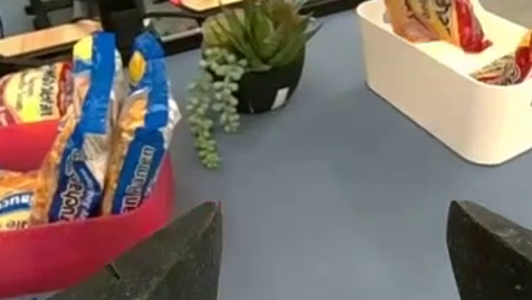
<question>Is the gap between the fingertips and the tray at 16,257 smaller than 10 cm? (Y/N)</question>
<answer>N.</answer>
